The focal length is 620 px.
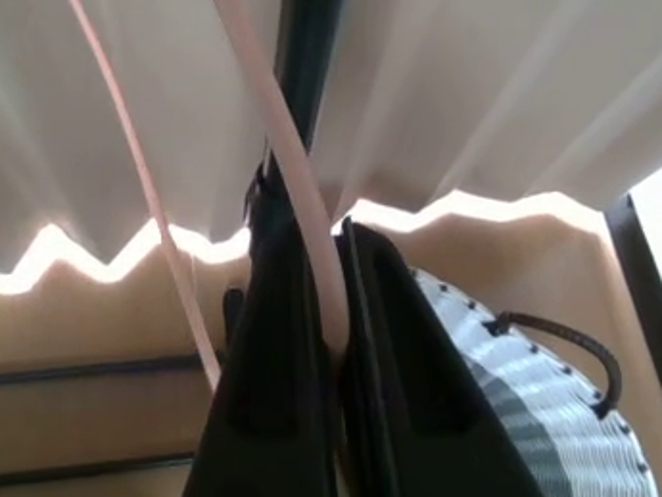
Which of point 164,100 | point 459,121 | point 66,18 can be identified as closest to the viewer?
point 66,18

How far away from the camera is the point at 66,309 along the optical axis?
39.24 inches

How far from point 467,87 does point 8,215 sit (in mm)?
677

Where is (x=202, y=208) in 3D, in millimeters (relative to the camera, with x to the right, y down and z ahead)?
(-210, -64, 1011)

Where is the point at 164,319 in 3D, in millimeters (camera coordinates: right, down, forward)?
(-280, 121, 1027)

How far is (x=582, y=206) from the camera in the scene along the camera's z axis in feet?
4.01

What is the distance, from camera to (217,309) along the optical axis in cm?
104.2

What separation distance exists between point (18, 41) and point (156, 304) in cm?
54.6

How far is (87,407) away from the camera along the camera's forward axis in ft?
3.15

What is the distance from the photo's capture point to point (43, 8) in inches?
21.36

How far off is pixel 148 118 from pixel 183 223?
1.080 ft

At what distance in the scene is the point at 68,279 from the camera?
1.01m

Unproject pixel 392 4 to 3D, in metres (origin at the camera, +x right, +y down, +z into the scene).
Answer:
(0.067, -0.269, 0.705)

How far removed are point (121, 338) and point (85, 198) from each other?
0.24m

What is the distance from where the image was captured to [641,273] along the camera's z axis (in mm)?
1147

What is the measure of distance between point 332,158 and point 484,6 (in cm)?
33.8

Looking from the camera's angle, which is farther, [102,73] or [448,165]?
[448,165]

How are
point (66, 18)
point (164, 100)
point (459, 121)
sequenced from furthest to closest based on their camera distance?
point (459, 121), point (164, 100), point (66, 18)

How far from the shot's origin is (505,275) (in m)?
1.17

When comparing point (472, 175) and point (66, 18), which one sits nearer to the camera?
point (66, 18)

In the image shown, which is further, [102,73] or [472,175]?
[472,175]

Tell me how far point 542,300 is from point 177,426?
0.68 meters

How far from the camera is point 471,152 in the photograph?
3.409 ft
